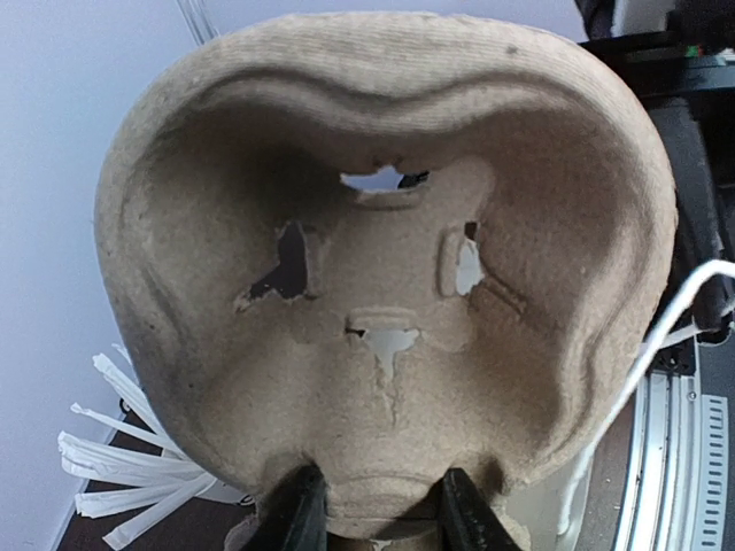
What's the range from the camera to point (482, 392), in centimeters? 9.7 cm
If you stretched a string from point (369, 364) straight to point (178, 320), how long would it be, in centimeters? 5.4 cm
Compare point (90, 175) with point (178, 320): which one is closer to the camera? Point (178, 320)
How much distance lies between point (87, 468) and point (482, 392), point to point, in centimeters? 34.0 cm
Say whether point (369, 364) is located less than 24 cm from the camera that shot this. Yes
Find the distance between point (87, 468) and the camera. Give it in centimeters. 24.3 cm
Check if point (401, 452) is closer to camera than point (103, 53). Yes
